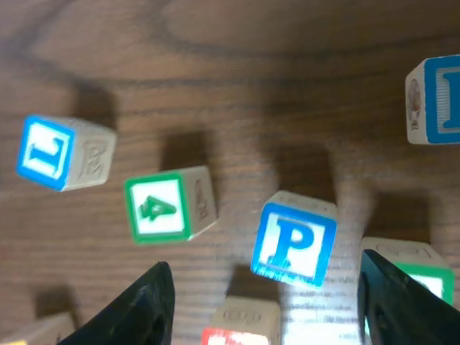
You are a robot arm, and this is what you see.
The green-edged cube at (x=170, y=201) less wide than 3 inches? Reply YES or NO.
Answer:
YES.
